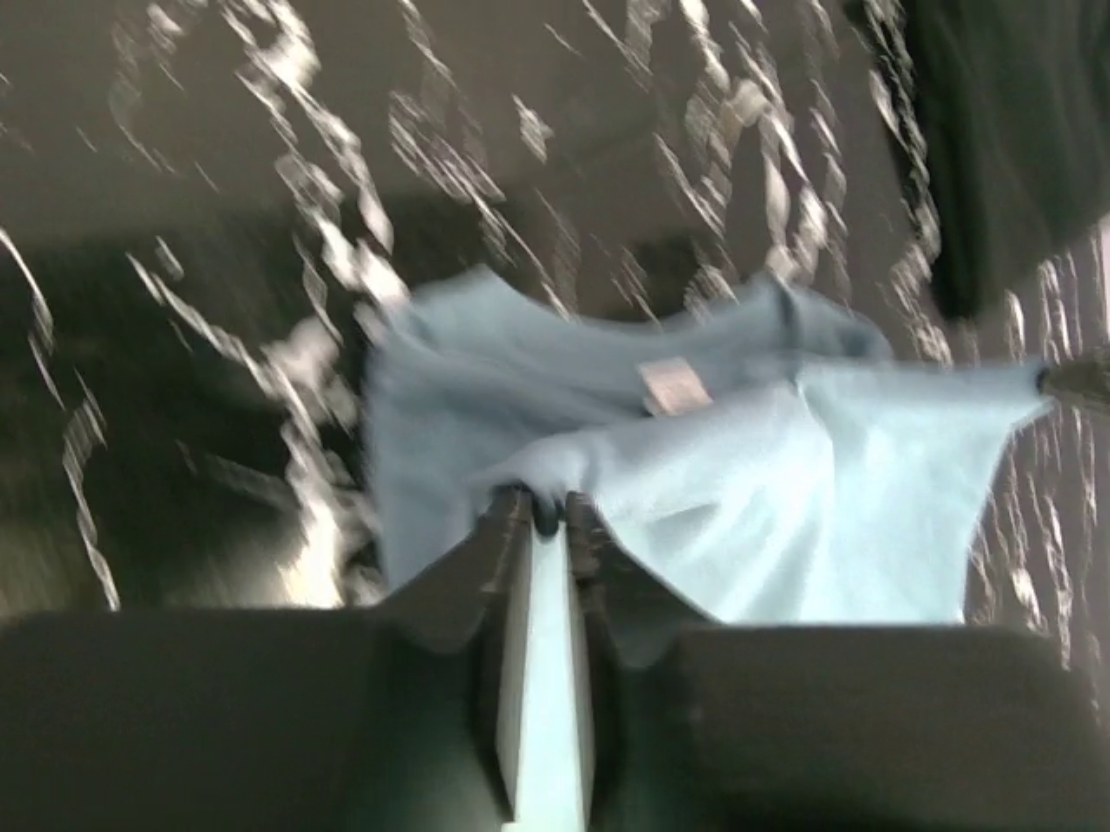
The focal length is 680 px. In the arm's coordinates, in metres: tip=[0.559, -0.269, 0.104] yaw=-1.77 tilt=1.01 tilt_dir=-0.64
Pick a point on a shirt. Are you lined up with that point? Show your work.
Shirt: pixel (816, 503)
Spot straight below the gripper: (411, 482)
Gap right in the picture: about 0.145 m
Gap up in the picture: about -0.011 m
Picture right, in the arm's axes = (cos(yaw), sin(yaw)) = (cos(-1.77), sin(-1.77)) = (-0.198, -0.980)
Picture up, in the arm's axes = (-sin(yaw), cos(yaw)) = (0.980, -0.198)
Move = gap right * picture right + gap up * picture up = 0.145 * (-0.198, -0.980) + (-0.011) * (0.980, -0.198) = (-0.039, -0.140) m
Target = tip + move = (0.559, -0.269) + (-0.039, -0.140) = (0.520, -0.409) m
Distance to move = sqrt((-0.039)^2 + (-0.140)^2) = 0.145 m
Lined up (within 0.02 m)? 0.145 >= 0.02, so no
